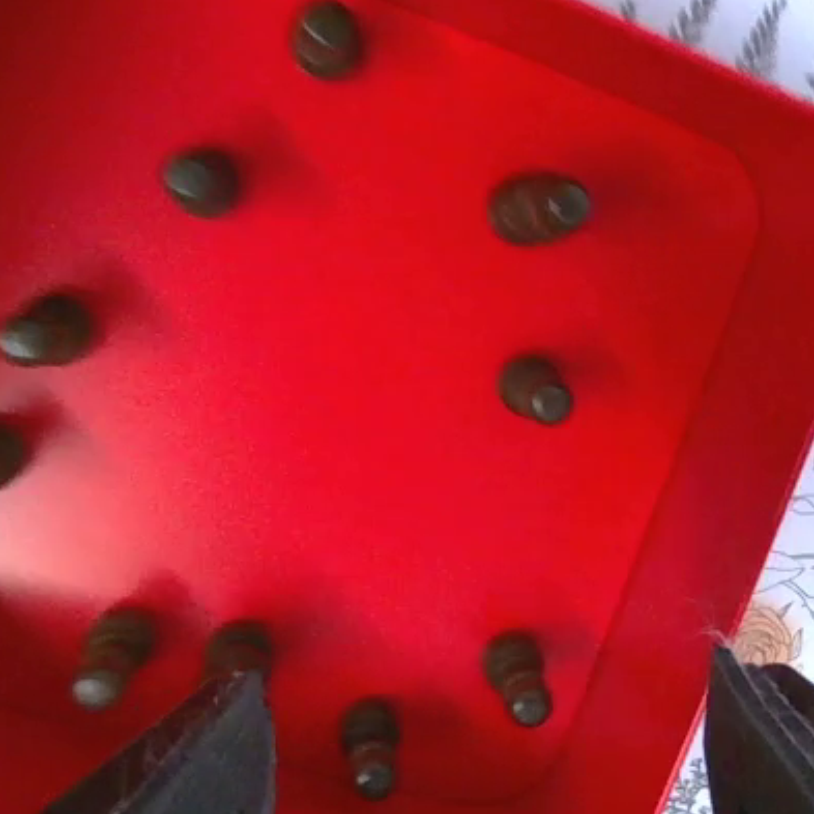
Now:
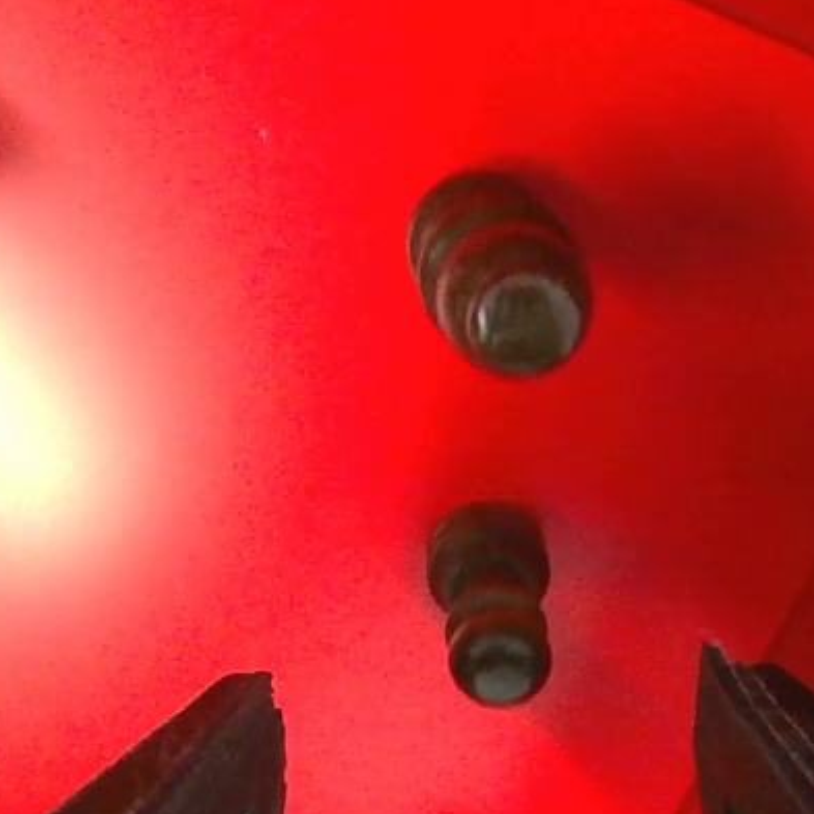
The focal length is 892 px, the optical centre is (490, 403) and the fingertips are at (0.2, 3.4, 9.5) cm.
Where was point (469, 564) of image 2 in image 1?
[525, 366]
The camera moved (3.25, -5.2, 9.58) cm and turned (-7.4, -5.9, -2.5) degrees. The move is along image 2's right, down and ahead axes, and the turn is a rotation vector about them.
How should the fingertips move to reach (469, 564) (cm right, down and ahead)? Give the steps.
In image 1: (525, 366)
Lens distortion: small
Corrected for the turn = (525, 366) rotated by (7.4, 5.9, 2.5) degrees = (623, 252)
Parallax in y = 252 - 564 = -312 px
Pixels from centre = 252 - 403 = -151 px
Depth = (focal length * move down - pixels from centre * move ahead) / parallax = (892 * (-5.2) - (-151) * 9.58) / (-312) = (-4638.4 - (-1446.58)) / (-312) = -3191.82 / (-312) = 10.2 cm
Right of the camera = (x - centre x) * depth / focal length = (469 - 490) * 10.2 / 892 = -0.2 cm
Down from the camera = (y - centre y) * depth / focal length = (564 - 403) * 10.2 / 892 = 1.8 cm
Offset = (right, down, depth) - fingertips = (-0.2, 1.8, 10.2) - (0.2, 3.4, 9.5) = (-0.4, -1.6, 0.7) cm
Would the fingertips close on that exact spot? maybe
